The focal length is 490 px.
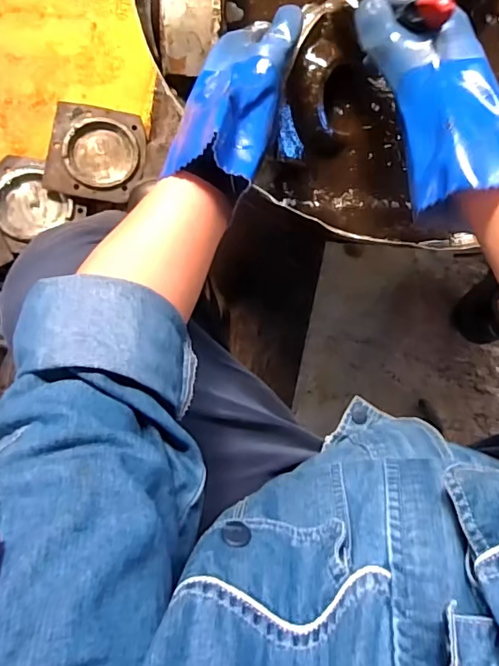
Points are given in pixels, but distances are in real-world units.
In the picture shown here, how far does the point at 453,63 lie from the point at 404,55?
39mm

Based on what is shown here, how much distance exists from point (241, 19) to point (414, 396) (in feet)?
2.250

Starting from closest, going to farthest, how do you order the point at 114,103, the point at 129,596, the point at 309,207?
the point at 129,596, the point at 309,207, the point at 114,103

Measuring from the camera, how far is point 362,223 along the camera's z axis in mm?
509

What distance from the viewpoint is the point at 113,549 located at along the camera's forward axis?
234mm

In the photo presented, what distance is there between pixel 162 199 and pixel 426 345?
66.5 centimetres

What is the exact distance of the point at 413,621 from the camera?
0.247 metres

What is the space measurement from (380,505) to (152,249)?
8.33 inches

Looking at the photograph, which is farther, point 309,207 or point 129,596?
point 309,207

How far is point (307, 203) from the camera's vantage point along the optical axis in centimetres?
49.8

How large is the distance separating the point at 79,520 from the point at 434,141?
305 millimetres

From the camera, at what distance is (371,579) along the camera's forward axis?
25.1 centimetres

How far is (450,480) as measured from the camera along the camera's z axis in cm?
27.0

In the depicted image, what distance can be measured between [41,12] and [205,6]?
0.564m

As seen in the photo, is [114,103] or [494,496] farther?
[114,103]

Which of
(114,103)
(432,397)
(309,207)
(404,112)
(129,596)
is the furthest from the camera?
(432,397)

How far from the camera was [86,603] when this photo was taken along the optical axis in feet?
0.702

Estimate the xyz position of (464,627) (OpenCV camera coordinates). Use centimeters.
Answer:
(9.8, 12.4, 24.2)

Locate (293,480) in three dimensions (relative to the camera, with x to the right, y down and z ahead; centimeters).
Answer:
(3.2, 9.1, 35.4)

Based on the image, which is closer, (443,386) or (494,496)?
(494,496)

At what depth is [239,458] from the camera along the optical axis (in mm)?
437

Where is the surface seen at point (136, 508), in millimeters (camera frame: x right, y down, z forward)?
(-49, 74, 251)

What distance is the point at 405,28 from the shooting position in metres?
0.336
